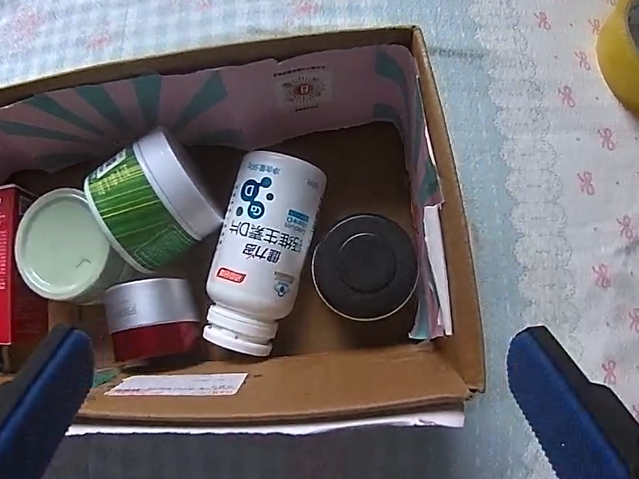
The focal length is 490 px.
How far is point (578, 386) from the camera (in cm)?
8.0
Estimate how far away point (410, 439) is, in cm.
25.1
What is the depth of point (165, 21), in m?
0.353
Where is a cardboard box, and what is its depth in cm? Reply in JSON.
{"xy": [200, 402], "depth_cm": 19.4}
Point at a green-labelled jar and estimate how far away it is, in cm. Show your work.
Location: (152, 205)
Edges: (119, 152), (185, 254)
Size in pixels = √((185 - 119)² + (254 - 152)²) = 121 px
True size ≈ 6.7 cm
Depth = focal length × true size / size in pixels = 490 × 6.7 / 121 = 27.1 cm
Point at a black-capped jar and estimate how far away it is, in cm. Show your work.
Location: (364, 265)
Edges: (364, 214), (364, 321)
Size in pixels = 321 - 214 = 107 px
True size ≈ 5.4 cm
Depth = focal length × true size / size in pixels = 490 × 5.4 / 107 = 24.7 cm
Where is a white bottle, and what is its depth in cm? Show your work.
Location: (268, 237)
Edges: (234, 350), (288, 155)
Size in pixels = √((288 - 234)² + (350 - 155)²) = 202 px
True size ≈ 10.6 cm
Depth = focal length × true size / size in pixels = 490 × 10.6 / 202 = 25.7 cm
